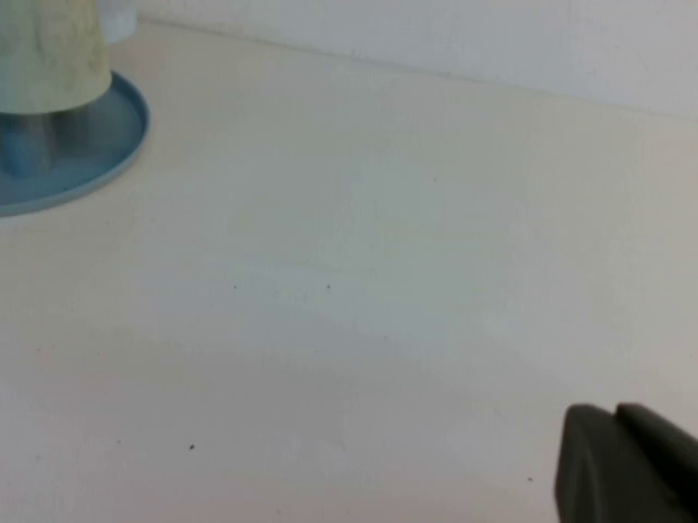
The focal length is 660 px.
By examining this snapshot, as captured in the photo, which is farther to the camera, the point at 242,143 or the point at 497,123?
the point at 497,123

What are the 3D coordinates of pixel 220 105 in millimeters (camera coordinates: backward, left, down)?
(-458, 87, -118)

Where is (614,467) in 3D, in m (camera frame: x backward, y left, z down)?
(-0.092, -0.037, 0.027)

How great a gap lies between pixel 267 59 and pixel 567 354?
325mm

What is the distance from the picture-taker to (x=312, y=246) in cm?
36.5

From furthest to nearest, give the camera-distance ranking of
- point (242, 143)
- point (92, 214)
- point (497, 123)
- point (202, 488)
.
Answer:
1. point (497, 123)
2. point (242, 143)
3. point (92, 214)
4. point (202, 488)

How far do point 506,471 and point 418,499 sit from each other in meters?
0.042

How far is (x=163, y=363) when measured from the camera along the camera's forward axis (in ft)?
0.962

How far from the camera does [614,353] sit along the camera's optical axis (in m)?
0.341

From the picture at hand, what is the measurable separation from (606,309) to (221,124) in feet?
0.871

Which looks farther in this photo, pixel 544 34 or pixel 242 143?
pixel 544 34

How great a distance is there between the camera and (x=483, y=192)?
1.409 feet

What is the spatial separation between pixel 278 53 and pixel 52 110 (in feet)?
0.802

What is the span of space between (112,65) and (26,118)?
140mm

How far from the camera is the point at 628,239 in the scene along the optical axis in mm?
415

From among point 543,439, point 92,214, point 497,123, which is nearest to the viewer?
point 543,439

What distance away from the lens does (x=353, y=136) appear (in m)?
0.455

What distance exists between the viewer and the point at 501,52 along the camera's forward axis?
0.521 meters

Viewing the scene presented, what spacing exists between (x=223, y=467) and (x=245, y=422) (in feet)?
0.074

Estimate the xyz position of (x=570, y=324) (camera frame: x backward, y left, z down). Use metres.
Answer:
(-0.352, -0.119, 0.026)

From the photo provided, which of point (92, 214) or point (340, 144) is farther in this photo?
point (340, 144)

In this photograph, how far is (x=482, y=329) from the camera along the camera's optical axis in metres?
0.339

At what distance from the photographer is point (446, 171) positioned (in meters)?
0.441
